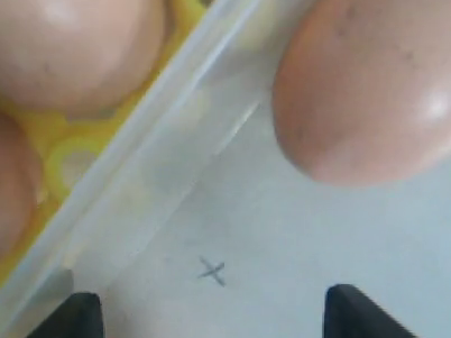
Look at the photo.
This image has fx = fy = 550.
The horizontal offset in the image from the tool tip to the brown egg at column 402, row 63 is 3.6 cm to the right.
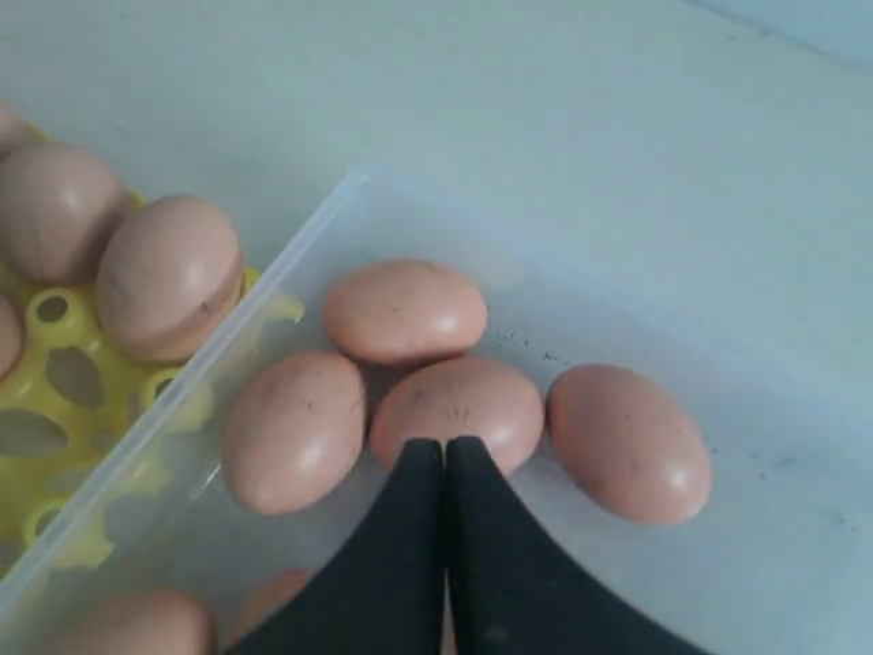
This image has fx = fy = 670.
The horizontal offset in the image from the tool tip to the brown egg at column 625, row 442 is 5.7 cm to the right.
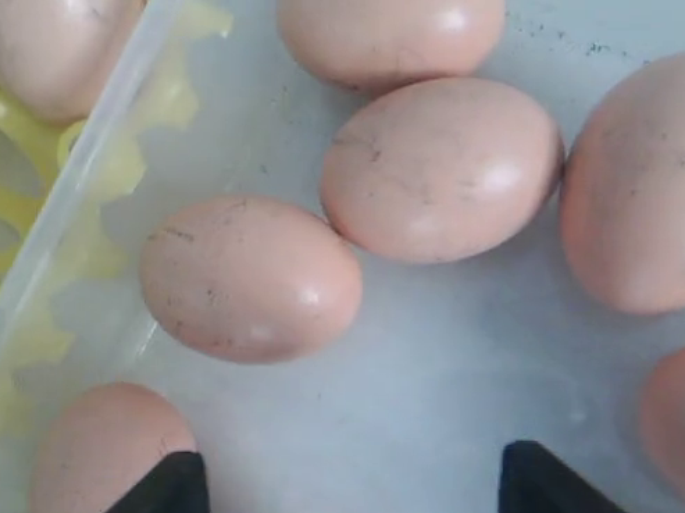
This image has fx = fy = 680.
The horizontal offset in the image from the tool tip to the brown egg at column 252, row 281 is 2.2 cm to the left.
